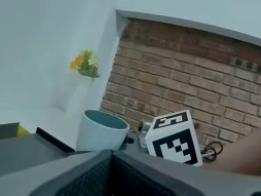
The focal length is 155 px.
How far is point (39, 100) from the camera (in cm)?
73.0
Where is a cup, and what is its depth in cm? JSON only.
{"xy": [104, 129], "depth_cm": 21.1}
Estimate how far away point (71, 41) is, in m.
0.81
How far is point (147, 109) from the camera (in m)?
0.88
